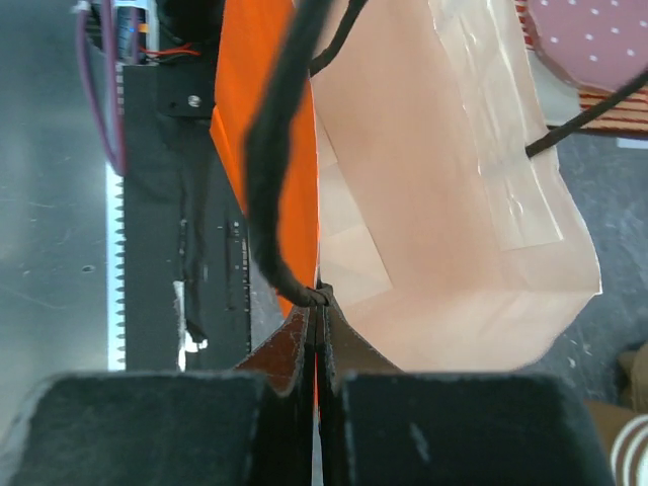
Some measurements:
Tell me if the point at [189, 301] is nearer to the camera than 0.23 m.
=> No.
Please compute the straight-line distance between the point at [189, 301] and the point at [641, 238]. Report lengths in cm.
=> Approximately 51.0 cm.
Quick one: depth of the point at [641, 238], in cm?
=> Approximately 45.9 cm.
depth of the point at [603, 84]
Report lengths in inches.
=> Approximately 17.6 in.
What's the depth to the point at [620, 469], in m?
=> Approximately 0.327 m.
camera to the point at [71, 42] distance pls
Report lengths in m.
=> Approximately 0.372 m.
